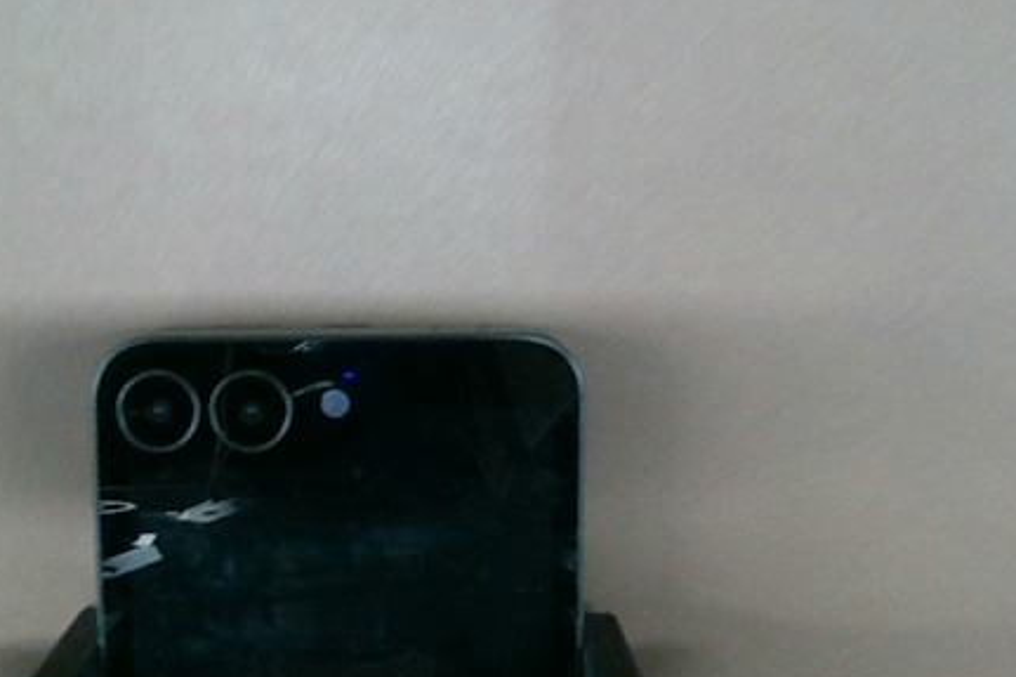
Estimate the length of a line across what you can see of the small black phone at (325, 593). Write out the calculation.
Actual size ~ 6.8 cm
Edge pixels: (102, 593), (581, 593)
Size in pixels = 581 - 102 = 479 px
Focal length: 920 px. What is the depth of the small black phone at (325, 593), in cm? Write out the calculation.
Distance from the camera = focal length * actual size / size in pixels = 920 * 6.8 / 479 = 13.1 cm
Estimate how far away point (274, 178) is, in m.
0.14
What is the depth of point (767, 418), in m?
0.15
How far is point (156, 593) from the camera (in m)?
0.13
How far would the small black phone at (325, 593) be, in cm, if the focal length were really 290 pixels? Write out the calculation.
Distance from the camera = focal length * actual size / size in pixels = 290 * 6.8 / 479 = 4.1 cm
